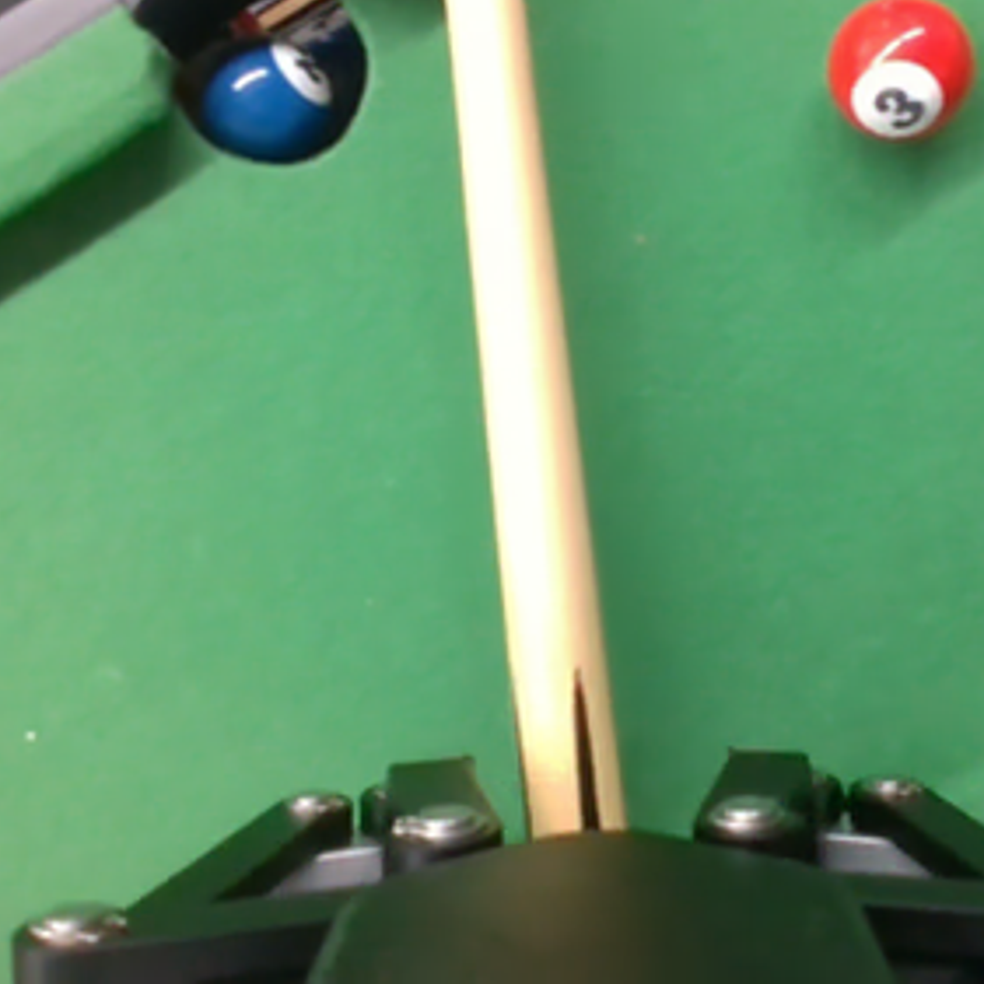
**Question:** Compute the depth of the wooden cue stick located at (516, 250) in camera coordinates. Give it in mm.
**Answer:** 261mm

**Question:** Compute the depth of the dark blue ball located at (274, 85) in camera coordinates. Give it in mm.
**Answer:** 289mm

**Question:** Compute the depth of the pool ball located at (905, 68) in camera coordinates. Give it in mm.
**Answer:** 266mm

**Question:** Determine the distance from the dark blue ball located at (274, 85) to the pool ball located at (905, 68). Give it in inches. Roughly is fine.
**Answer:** 4in

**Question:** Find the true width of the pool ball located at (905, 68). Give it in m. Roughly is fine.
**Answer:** 0.02m

